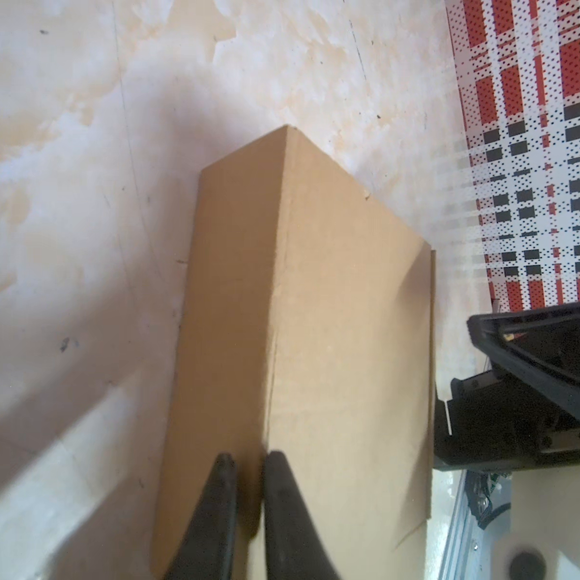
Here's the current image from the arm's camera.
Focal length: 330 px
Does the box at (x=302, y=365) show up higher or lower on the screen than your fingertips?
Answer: Higher
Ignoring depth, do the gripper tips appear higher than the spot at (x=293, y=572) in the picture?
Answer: Yes
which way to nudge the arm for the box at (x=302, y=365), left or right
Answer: Right
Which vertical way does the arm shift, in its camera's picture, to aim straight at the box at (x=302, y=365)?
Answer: Up
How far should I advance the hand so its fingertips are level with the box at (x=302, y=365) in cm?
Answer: 2.7 cm
